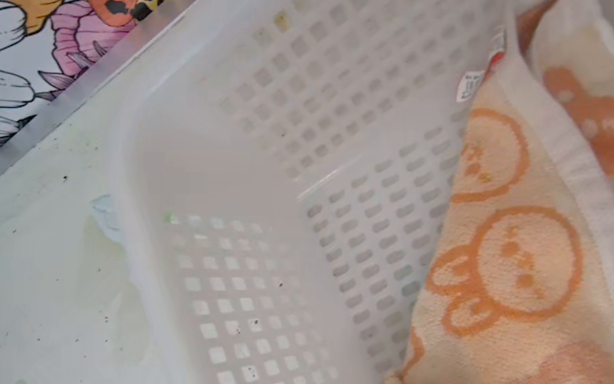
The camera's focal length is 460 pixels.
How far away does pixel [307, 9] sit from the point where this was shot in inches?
Looks like 8.3 in.
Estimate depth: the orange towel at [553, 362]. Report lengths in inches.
It's roughly 7.0 in from the lens.
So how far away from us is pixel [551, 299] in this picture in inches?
7.2 in, roughly.
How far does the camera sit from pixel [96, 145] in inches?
About 14.9 in from the camera.
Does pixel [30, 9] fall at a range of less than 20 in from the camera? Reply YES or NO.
YES
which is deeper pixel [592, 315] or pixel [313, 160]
The more distant is pixel [313, 160].
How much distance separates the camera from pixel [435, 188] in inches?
Its depth is about 10.0 in.
